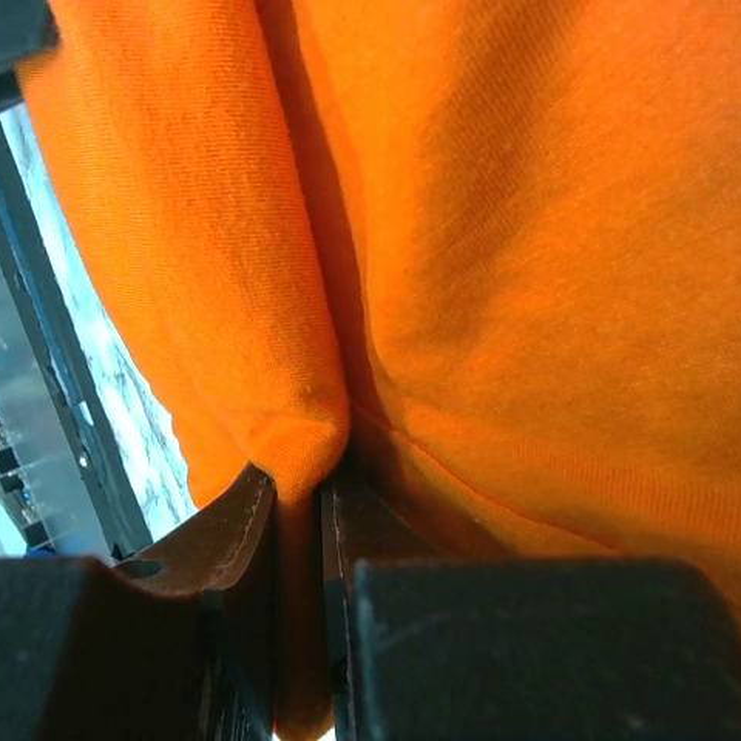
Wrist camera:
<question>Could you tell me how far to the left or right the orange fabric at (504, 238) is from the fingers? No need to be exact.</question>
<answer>Right 3 cm.</answer>
